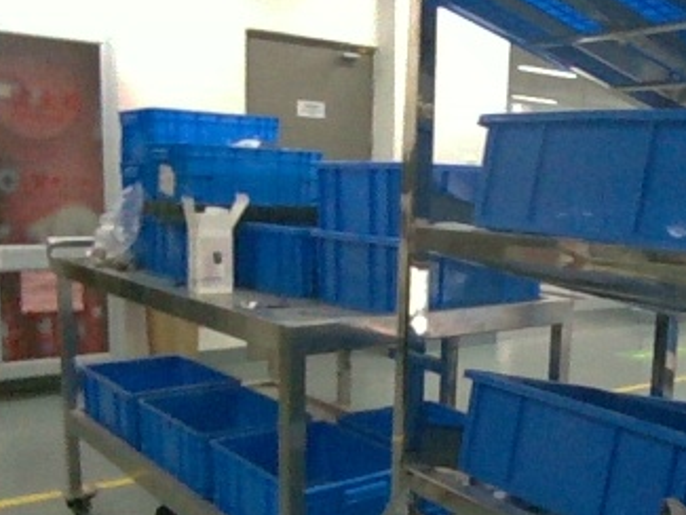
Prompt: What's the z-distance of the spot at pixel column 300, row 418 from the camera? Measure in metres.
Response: 1.60 metres

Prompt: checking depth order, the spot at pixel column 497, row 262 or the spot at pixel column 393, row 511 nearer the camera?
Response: the spot at pixel column 393, row 511

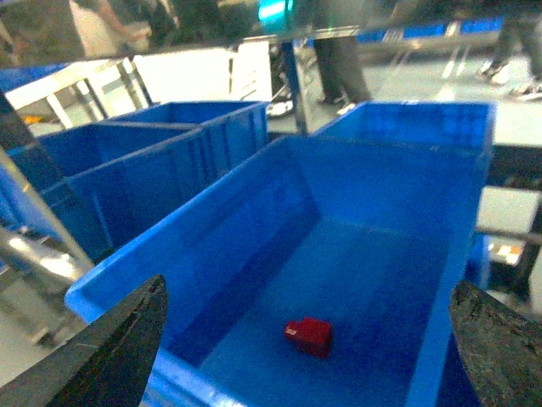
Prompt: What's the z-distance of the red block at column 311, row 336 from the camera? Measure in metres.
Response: 0.41 metres

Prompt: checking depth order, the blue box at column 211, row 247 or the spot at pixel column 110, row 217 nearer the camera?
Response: the blue box at column 211, row 247

